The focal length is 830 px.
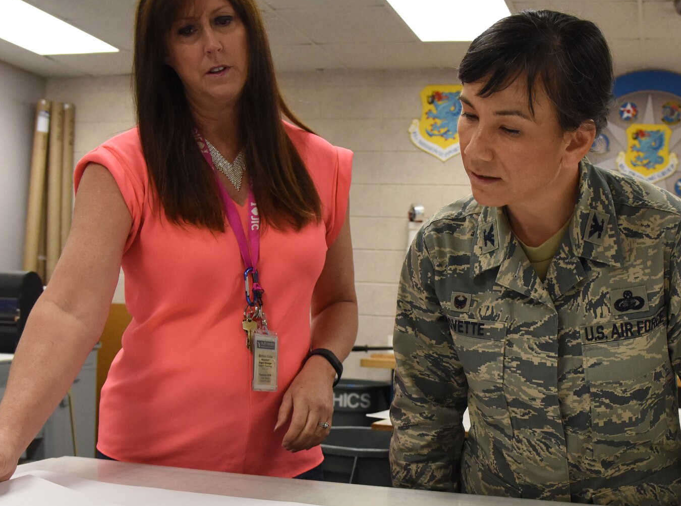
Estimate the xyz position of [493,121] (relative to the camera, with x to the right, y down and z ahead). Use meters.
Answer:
(0.19, -0.16, 1.05)

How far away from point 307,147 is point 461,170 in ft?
14.7

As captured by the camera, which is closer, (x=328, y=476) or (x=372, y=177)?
(x=328, y=476)

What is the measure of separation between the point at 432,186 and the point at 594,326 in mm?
4911

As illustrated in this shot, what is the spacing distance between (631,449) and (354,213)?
493 centimetres

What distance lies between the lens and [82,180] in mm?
1115

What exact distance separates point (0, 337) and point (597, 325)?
2.87 meters

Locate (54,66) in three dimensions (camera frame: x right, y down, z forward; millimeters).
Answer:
(-2179, -1413, 6274)

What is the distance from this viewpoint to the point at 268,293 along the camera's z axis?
1.17m

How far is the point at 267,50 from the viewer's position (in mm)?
1298

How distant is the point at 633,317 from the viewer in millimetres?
1078

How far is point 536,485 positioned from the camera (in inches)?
45.1

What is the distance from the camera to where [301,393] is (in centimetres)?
114

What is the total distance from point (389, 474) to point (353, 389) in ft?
6.08

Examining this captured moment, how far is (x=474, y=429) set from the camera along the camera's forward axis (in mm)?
1231

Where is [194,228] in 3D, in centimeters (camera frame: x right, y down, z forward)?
(-20, -3, 114)

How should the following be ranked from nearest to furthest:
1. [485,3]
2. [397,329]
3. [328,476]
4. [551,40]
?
[551,40], [397,329], [328,476], [485,3]

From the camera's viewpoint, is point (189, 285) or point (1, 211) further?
point (1, 211)

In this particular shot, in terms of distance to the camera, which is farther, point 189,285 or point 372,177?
point 372,177

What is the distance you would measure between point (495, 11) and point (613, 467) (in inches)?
159

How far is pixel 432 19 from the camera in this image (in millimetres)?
4920

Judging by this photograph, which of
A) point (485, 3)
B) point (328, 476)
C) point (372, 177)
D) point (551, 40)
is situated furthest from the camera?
point (372, 177)

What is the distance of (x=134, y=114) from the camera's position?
1.26 metres
